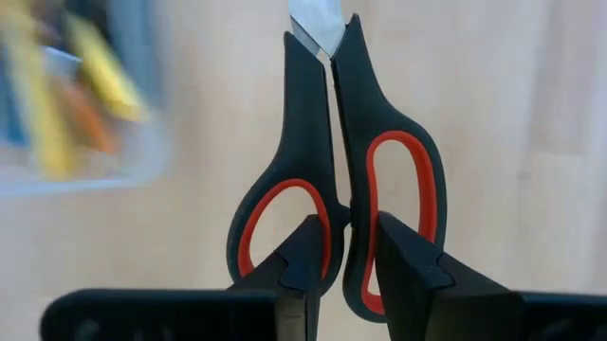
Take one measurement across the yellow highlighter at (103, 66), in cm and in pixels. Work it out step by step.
True span ≈ 1.9 cm
Opposite edges: (88, 77), (116, 59)
Span in pixels = sqrt((116 - 88)^2 + (77 - 59)^2) = 33 px
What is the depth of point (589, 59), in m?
0.159
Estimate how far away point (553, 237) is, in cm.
16.2
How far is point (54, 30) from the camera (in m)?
0.168
